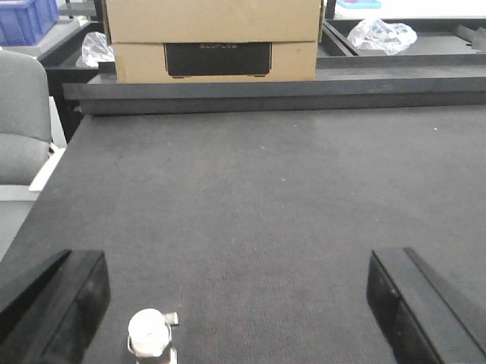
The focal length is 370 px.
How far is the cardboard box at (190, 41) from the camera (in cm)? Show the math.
True size ~ 45.7 cm
Edges: (112, 41), (317, 41)
Apparent size = 317 - 112 = 205 px
Distance from the camera = focal length * true size / apparent size = 370 * 45.7 / 205 = 82.5 cm
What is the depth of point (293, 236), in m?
0.561
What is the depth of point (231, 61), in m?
0.862
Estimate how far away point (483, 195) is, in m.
0.654
